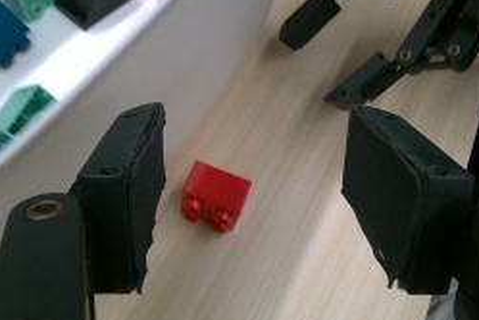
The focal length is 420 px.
(1) Need depth of the red plastic building brick at (x=216, y=189) from the camera. Measure in millimeters.
Solution: approximately 211 millimeters
(2) 70 millimeters of clearance, enough for the red plastic building brick at (x=216, y=189)?
Solution: yes
